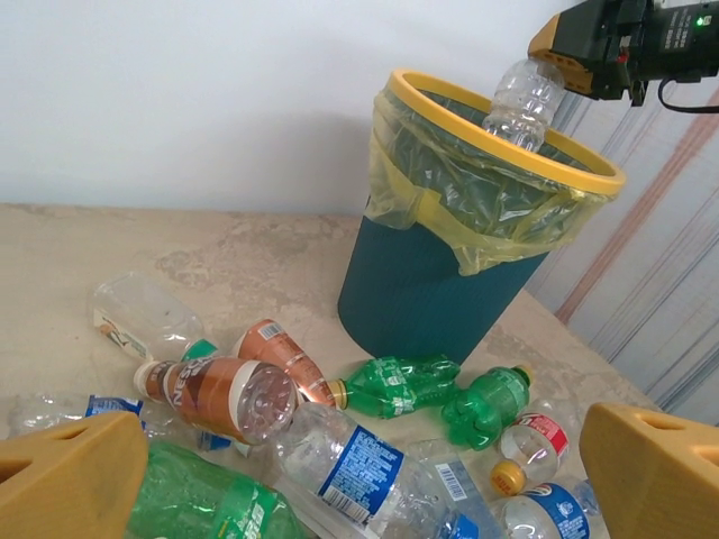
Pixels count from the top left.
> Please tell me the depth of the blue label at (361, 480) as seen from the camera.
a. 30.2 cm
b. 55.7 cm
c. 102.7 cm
a
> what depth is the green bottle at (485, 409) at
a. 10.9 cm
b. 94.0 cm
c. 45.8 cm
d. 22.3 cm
c
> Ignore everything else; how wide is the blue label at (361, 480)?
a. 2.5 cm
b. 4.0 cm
b
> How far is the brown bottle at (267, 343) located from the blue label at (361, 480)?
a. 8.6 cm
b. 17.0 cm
b
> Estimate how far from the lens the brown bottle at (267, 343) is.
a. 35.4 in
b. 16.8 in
b
